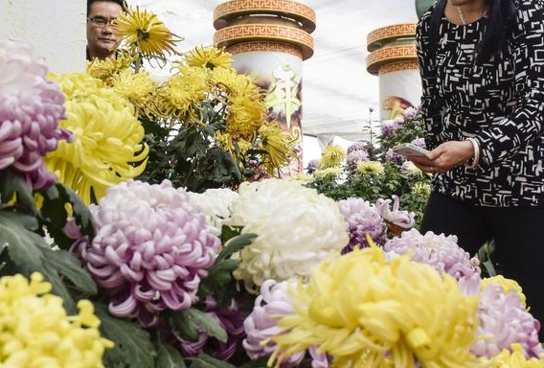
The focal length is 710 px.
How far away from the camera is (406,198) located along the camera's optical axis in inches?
135

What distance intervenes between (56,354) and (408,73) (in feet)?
17.2

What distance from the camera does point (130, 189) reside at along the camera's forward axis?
0.60 meters

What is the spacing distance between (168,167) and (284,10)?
2.62 metres

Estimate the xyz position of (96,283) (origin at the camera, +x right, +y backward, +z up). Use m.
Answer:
(-0.14, -0.57, -0.08)

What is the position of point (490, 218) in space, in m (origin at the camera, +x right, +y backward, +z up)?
(0.55, -1.75, -0.09)

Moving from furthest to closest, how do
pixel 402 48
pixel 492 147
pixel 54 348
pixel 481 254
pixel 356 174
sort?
pixel 402 48, pixel 356 174, pixel 481 254, pixel 492 147, pixel 54 348

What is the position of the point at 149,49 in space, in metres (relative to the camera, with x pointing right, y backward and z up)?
(-0.24, -1.39, 0.26)

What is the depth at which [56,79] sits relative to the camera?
0.68m

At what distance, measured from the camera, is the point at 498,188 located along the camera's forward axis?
5.56ft

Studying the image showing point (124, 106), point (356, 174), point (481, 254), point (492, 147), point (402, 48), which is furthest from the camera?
point (402, 48)

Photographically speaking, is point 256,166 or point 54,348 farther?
point 256,166

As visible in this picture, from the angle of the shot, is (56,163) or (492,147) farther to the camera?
(492,147)

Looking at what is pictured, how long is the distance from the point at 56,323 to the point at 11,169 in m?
0.20

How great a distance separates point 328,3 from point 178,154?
5.89 m

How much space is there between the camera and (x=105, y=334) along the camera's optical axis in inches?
20.5

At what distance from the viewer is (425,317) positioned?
1.24 feet

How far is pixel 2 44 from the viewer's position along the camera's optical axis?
53 cm

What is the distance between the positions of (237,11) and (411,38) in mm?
1987

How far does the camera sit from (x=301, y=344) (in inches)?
16.3

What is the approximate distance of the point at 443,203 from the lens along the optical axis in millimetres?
1789

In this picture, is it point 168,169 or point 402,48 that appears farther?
point 402,48

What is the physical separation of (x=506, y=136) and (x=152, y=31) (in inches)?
31.2
